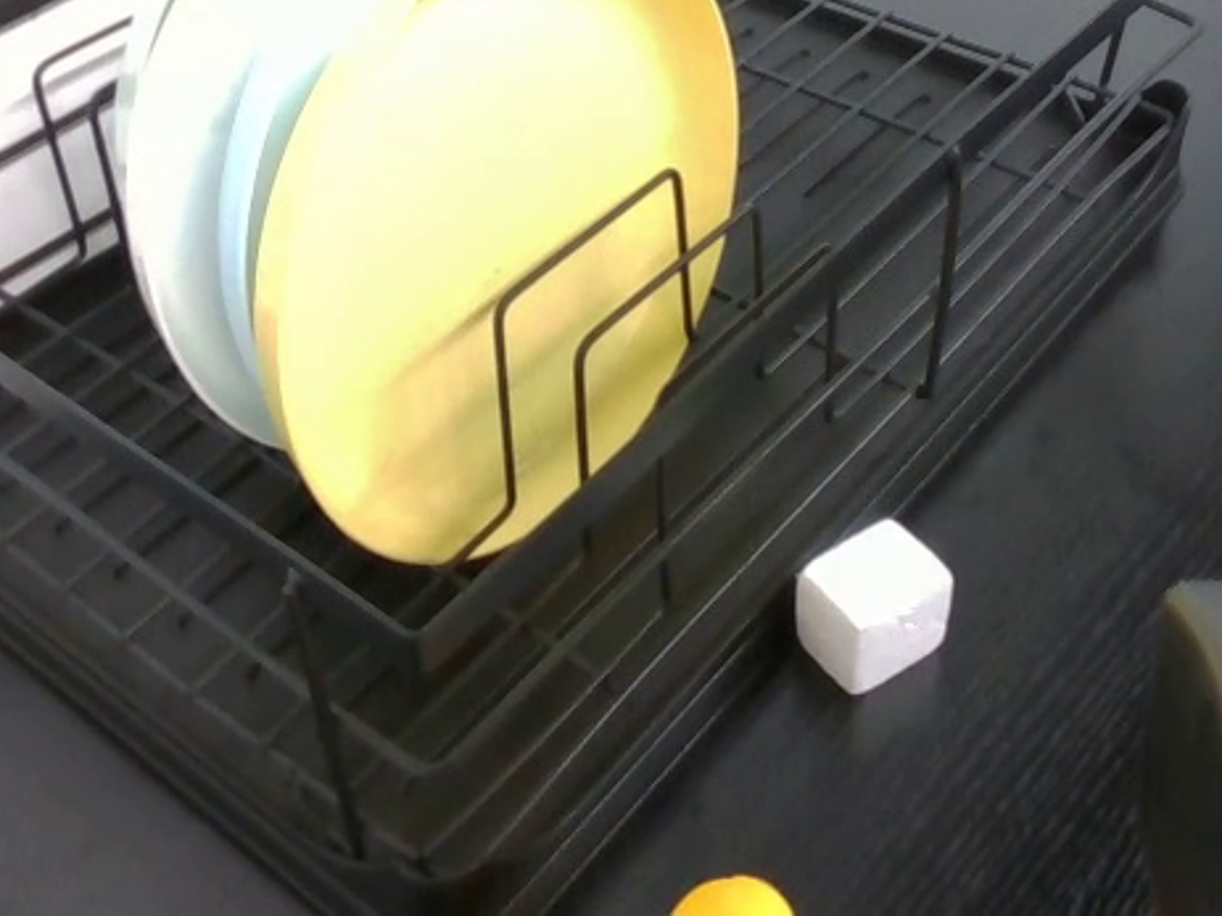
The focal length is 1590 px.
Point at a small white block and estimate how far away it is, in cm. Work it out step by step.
Location: (877, 605)
Edges: (807, 649), (941, 560)
Size in the image = √((941 - 807)² + (649 - 560)²) = 161 px
Actual size ≈ 4.9 cm
Distance from the camera = focal length × actual size / size in the image = 1590 × 4.9 / 161 = 48.4 cm
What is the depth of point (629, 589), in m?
0.50
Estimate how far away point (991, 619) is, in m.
0.50
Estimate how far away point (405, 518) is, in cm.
45.2
